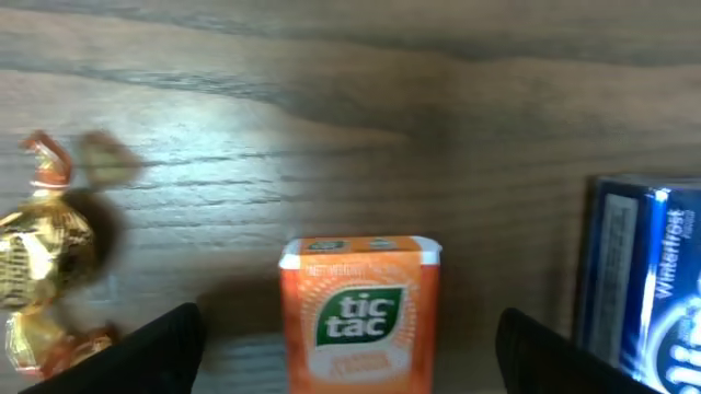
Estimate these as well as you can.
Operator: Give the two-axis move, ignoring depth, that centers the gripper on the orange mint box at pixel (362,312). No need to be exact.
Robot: Right by 5 millimeters, then up by 13 millimeters.
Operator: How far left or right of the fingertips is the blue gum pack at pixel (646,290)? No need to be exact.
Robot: Right by 72 millimeters.
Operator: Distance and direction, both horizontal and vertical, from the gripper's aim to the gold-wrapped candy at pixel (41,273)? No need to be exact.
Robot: Left by 70 millimeters, then up by 23 millimeters.
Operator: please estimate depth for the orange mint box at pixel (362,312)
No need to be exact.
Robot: 84 millimeters.
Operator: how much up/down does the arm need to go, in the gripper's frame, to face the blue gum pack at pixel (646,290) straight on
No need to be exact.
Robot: Up by 18 millimeters.
